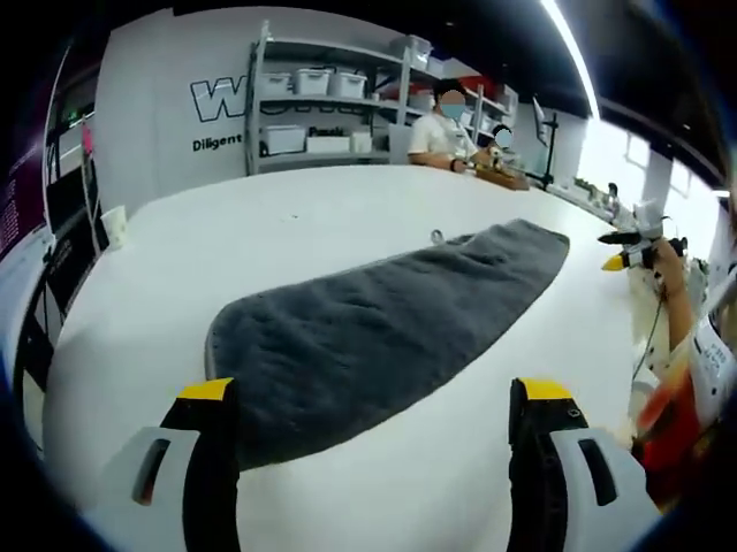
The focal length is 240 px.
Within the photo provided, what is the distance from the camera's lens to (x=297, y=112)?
213.6 cm

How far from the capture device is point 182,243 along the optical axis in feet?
1.133

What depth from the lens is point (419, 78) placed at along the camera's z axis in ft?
7.606

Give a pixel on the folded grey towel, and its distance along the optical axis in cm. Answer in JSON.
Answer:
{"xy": [386, 322], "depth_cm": 22.2}

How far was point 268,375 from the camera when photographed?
0.159 meters

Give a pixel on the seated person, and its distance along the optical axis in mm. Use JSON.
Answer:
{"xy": [443, 132], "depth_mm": 1336}

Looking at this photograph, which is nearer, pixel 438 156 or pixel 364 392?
pixel 364 392

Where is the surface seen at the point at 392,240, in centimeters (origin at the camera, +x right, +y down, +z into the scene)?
(3.1, -5.7, 39.2)

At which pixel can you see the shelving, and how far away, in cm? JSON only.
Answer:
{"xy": [336, 100], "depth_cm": 177.3}

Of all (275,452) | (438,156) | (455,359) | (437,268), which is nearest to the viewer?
(275,452)

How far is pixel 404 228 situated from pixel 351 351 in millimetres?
304

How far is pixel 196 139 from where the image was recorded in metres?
1.630

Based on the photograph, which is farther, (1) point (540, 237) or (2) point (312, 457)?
(1) point (540, 237)

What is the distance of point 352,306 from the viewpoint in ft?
0.776

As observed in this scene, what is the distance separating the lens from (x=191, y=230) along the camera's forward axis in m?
0.393

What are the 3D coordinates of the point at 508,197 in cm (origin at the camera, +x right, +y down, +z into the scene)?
(58.0, -33.9, 89.2)

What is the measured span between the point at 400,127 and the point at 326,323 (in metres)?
1.776

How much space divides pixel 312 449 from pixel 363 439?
0.034 metres

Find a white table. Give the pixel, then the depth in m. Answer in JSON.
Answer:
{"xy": [230, 230], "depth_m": 0.394}

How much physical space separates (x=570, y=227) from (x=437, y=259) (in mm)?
748

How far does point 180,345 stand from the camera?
0.571ft
